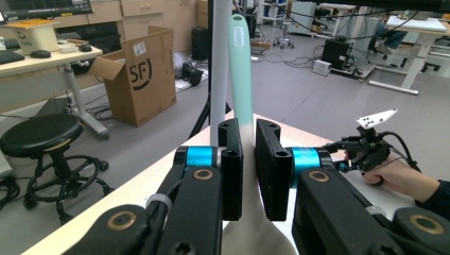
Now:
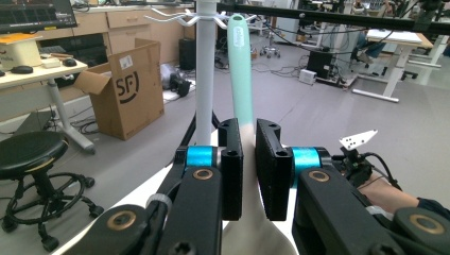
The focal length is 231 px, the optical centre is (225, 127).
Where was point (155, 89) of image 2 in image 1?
[168, 77]
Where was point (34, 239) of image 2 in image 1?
[52, 216]
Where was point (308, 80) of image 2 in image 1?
[322, 71]
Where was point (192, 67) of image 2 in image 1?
[205, 57]
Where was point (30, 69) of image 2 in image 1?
[48, 54]
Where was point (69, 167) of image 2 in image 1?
[85, 150]
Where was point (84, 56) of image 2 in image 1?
[98, 45]
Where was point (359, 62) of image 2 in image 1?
[377, 53]
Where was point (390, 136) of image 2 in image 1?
[407, 129]
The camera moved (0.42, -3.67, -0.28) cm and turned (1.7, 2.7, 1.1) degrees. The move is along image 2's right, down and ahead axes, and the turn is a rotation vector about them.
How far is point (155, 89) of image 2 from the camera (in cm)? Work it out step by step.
Match in image 1: (168, 77)
Lens distortion: small
Corrected for the turn = (168, 77) rotated by (-1.7, -2.7, -1.1) degrees = (156, 85)
Disparity in y = 85 - 89 = -4 px, too small to triangulate
Depth by eye ≈ 198.6 cm
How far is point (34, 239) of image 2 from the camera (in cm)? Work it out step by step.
Match in image 1: (52, 216)
Lens distortion: small
Corrected for the turn = (52, 216) rotated by (-1.7, -2.7, -1.1) degrees = (34, 231)
Disparity in y = 231 - 239 = -8 px, too small to triangulate
Depth by eye ≈ 109.2 cm
